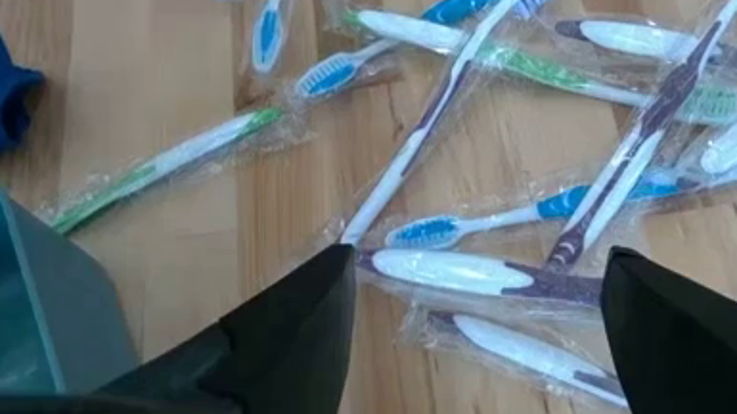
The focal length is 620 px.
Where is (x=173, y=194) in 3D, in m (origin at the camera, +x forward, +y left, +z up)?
(0.297, 0.090, 0.006)

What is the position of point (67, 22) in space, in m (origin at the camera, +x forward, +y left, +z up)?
(0.339, 0.160, 0.099)

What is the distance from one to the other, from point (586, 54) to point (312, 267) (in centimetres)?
22.0

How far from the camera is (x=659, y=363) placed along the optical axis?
83 mm

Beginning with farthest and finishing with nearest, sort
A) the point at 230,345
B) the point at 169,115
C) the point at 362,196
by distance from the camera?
the point at 169,115
the point at 362,196
the point at 230,345

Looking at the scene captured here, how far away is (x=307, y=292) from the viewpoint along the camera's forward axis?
8.7 centimetres

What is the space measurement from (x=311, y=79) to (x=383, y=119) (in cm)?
3.9

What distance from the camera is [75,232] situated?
0.30 meters

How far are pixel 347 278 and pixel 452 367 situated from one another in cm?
16.6

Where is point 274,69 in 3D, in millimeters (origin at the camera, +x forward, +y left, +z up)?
(306, 45, 67)

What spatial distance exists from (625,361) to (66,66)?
32.1 cm

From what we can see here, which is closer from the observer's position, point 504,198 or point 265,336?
point 265,336

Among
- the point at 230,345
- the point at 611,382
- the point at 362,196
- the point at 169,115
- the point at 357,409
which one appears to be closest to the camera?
the point at 230,345

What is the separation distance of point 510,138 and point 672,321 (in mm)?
202

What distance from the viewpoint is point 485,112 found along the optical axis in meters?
0.28

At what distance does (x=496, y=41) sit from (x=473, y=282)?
11.2cm

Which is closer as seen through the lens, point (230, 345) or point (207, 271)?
point (230, 345)

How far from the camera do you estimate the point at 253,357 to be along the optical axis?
2.68 inches

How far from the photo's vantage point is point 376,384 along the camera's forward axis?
0.26 metres

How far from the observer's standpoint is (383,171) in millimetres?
272

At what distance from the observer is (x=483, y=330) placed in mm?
244

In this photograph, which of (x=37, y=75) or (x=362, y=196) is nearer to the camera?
(x=362, y=196)

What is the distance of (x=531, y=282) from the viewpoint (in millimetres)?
235
